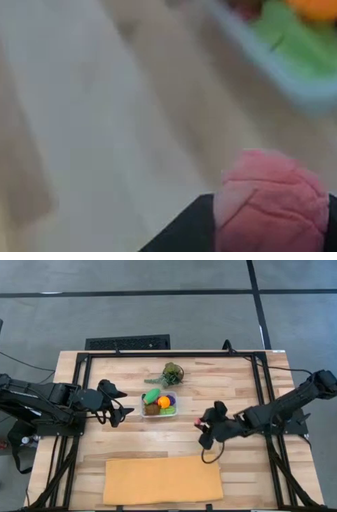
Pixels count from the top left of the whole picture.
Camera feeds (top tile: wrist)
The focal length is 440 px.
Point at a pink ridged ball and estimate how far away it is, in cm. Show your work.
Location: (271, 215)
Edge pixels: (214, 204), (326, 225)
Size in pixels = √((326 - 214)² + (225 - 204)²) = 114 px
Real size ≈ 2.4 cm
Depth = focal length × real size / size in pixels = 440 × 2.4 / 114 = 9.3 cm
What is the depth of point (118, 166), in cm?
28.5
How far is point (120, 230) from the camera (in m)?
0.26
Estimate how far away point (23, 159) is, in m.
0.30
